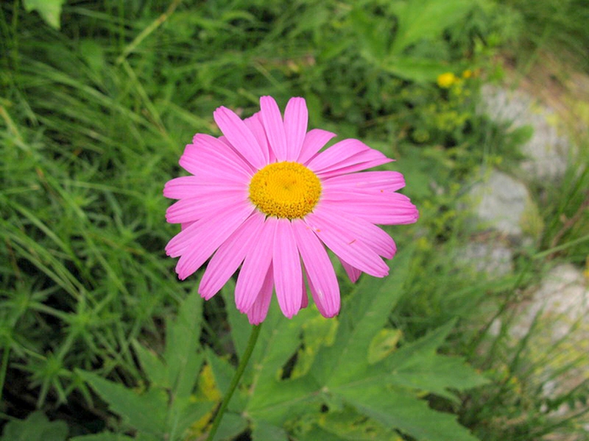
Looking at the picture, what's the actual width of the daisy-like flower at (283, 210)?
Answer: 2.7 inches.
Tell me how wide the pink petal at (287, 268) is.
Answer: 0.3 inches.
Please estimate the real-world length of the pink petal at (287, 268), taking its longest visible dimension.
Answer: 1.0 inches.
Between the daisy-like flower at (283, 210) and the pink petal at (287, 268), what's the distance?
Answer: 0.7 inches.
